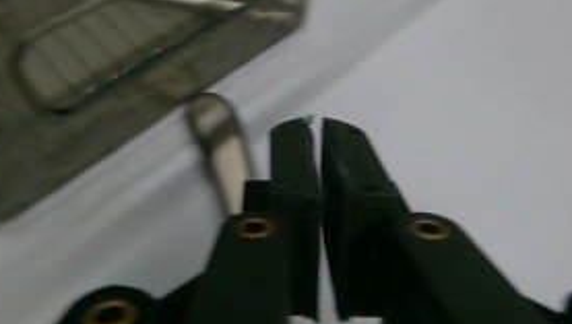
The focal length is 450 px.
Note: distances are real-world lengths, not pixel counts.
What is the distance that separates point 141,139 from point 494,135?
0.452 feet

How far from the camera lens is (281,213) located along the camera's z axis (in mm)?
78

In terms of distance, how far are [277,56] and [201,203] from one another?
0.241 ft

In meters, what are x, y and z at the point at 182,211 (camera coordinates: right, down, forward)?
(-0.036, 0.017, 0.156)

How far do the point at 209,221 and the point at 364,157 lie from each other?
80 millimetres

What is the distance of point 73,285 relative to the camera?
0.14 meters

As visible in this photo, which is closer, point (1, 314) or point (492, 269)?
point (492, 269)

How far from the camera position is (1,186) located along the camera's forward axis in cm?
13.3

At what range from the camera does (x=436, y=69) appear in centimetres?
19.3

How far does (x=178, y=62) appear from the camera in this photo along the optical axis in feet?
0.50

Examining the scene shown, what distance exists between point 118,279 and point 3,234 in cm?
4.3

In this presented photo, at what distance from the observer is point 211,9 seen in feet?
0.65

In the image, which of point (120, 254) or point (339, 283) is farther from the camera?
point (120, 254)

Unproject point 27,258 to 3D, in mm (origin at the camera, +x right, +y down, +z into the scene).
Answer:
(-83, 31, 145)

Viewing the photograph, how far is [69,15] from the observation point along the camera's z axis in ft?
0.35

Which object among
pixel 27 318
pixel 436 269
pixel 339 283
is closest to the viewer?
pixel 436 269

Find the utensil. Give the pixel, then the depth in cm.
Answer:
(217, 137), 16.6 cm

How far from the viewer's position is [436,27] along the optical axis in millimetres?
205
